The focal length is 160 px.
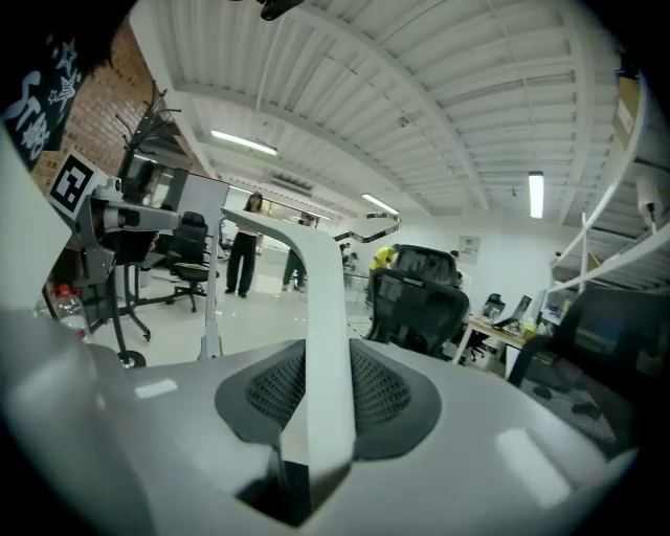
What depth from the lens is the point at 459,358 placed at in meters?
1.232

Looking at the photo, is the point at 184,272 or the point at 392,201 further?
the point at 392,201

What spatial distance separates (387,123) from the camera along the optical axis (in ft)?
5.068

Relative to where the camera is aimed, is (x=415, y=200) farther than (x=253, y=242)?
Yes

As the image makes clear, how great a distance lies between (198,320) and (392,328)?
6.053 feet

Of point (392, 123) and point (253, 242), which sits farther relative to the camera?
point (253, 242)

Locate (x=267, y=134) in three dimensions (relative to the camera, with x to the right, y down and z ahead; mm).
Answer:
(-1136, -2291, 2241)

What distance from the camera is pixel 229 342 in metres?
1.262

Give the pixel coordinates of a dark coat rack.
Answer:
(155,126)

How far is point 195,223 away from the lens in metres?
1.592

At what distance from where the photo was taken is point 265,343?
1442mm

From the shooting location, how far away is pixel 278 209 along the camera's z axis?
4.986 m

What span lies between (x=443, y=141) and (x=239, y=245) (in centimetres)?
315.3

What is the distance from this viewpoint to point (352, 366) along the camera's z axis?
0.299ft

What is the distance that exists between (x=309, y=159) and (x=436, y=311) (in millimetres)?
3471

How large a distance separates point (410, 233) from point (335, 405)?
4.424m

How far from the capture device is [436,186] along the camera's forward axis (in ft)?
8.500

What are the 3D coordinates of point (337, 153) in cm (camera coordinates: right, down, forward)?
(11.3, -199.9, 253.9)
